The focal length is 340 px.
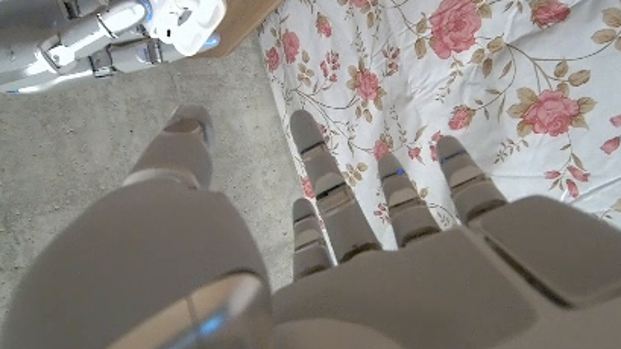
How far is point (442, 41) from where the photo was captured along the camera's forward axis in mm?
520

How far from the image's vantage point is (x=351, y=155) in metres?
0.731

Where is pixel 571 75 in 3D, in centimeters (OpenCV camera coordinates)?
(32.5, -11.4, 41.2)

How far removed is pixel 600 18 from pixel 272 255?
0.788 meters

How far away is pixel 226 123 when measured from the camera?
0.895 metres

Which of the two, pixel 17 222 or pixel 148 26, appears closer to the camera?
pixel 148 26

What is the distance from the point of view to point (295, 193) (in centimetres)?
99.9

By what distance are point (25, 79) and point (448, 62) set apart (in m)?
0.513

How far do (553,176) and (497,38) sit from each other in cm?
19.1

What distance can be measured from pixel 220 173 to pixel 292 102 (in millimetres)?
247

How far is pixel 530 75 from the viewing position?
44.4 cm

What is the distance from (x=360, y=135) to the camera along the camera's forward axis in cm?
70.1

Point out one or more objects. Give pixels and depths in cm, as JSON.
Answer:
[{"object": "case", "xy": [187, 11], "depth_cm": 23.5}, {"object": "floral cloth", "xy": [568, 53], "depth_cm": 40.9}]

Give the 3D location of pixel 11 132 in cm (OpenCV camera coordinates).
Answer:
(-53.8, -7.0, 62.0)

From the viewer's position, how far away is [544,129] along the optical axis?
44.5 cm

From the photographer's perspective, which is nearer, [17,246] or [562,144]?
[562,144]

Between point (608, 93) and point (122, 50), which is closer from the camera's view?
point (122, 50)

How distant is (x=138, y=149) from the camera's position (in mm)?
751
